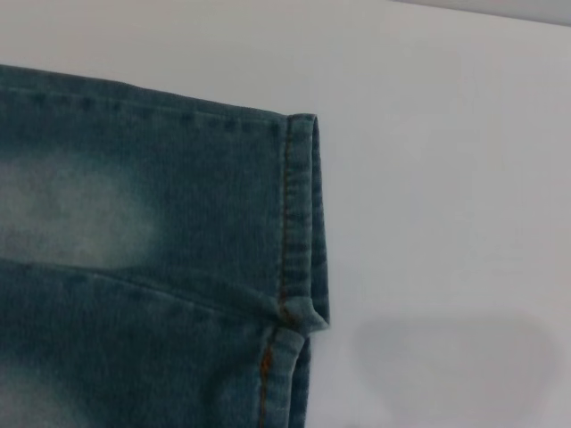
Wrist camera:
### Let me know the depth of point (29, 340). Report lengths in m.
roughly 0.260 m

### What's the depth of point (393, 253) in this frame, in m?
roughly 0.325 m

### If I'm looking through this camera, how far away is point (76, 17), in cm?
roughly 40.2 cm

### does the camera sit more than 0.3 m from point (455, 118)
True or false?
true

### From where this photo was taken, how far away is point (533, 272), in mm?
roughly 329 mm

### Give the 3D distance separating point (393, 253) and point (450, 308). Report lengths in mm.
roughly 45 mm

